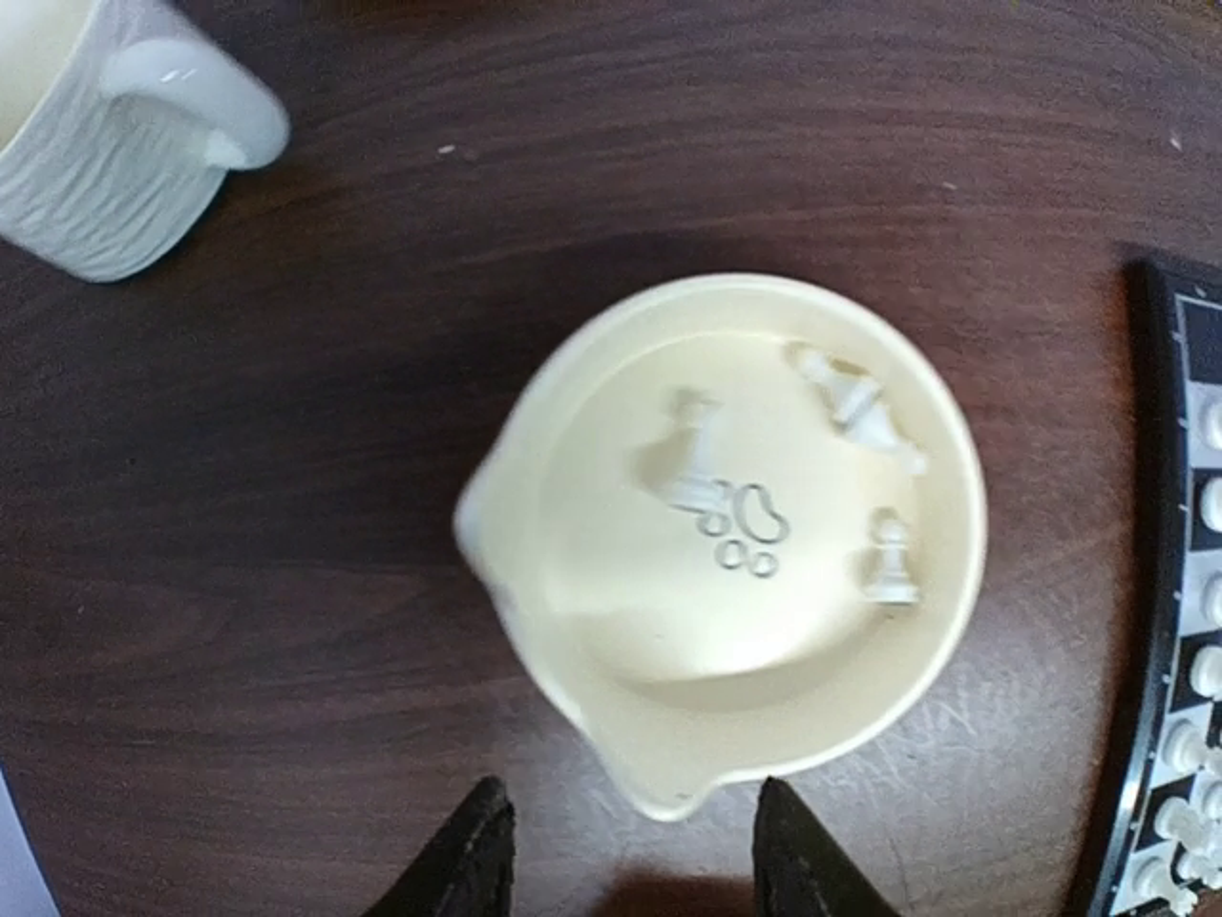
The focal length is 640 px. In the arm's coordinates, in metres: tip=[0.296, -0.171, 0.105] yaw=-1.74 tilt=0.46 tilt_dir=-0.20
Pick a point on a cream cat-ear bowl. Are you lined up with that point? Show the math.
Cream cat-ear bowl: at (718, 520)
Where the gripper would land: (630, 673)
Offset right in the picture ≈ 0.025 m
Offset up in the picture ≈ 0.044 m
Picture right, in the arm's axes = (cos(yaw), sin(yaw)) = (cos(-1.74), sin(-1.74)) = (-0.168, -0.986)
Picture up, in the arm's axes = (-sin(yaw), cos(yaw)) = (0.986, -0.168)
Move = offset right * picture right + offset up * picture up = 0.025 * (-0.168, -0.986) + 0.044 * (0.986, -0.168) = (0.039, -0.032) m
New position = tip + move = (0.296, -0.171) + (0.039, -0.032) = (0.335, -0.203) m
Distance to move = sqrt(0.039^2 + (-0.032)^2) = 0.050 m
Lined up (within 0.02 m)? 0.050 >= 0.02, so no
